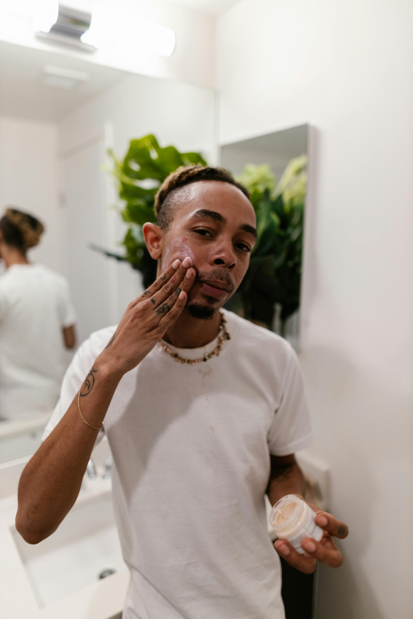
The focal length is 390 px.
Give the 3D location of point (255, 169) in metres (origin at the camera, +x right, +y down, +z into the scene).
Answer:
(0.17, -0.49, 1.37)

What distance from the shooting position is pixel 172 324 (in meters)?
0.67

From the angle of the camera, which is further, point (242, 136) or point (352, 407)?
point (242, 136)

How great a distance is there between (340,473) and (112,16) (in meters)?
1.56

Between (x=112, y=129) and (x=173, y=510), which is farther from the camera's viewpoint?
(x=112, y=129)

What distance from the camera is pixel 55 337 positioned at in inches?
48.1

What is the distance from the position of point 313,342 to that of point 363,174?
517mm

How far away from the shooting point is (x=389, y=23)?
95 cm

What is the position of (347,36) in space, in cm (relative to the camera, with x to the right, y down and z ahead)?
(38, -73, 105)

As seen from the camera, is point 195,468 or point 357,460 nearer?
point 195,468

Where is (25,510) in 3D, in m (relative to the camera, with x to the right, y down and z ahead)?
(-0.28, 0.31, 0.61)

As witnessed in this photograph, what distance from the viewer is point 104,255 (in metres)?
1.34

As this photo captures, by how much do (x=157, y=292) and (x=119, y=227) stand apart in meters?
0.83

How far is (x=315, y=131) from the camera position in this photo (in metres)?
1.17

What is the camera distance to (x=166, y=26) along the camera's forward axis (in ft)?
4.50

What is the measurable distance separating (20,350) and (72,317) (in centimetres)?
19

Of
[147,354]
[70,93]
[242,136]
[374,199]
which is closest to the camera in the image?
[147,354]

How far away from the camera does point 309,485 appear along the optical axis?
48.5 inches

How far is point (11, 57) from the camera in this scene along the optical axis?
1.12 meters

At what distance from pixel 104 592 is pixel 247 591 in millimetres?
329

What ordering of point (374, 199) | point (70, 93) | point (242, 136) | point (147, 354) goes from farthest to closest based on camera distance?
point (242, 136), point (70, 93), point (374, 199), point (147, 354)

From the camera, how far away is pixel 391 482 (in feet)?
3.46

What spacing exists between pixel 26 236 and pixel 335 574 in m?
1.39
